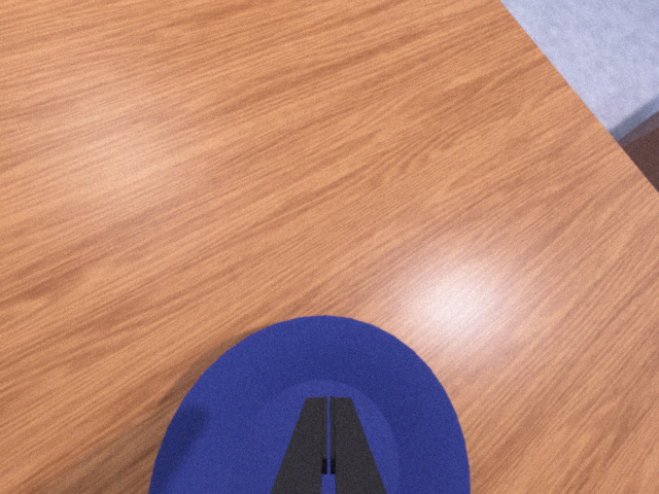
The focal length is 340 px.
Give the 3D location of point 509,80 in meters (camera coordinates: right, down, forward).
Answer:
(0.173, -0.160, 0.327)

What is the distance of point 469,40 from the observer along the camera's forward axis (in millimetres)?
330

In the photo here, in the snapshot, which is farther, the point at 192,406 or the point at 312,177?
the point at 312,177

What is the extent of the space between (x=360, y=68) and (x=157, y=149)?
0.178 m

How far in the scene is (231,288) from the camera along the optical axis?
8.42 inches

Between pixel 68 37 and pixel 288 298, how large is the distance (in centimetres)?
23.8

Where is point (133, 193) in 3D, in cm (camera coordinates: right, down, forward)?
(-12.5, -3.4, 21.7)

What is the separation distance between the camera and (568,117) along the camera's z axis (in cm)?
33.2

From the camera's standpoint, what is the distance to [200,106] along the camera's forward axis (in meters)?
0.244

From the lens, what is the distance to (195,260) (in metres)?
0.214

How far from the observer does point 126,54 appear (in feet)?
0.796

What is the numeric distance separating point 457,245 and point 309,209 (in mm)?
117

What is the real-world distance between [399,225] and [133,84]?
0.700 feet

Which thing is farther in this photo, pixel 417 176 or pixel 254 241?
pixel 417 176

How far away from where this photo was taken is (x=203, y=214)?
8.78 inches

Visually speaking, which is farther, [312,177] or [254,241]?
[312,177]

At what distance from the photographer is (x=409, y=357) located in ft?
0.685
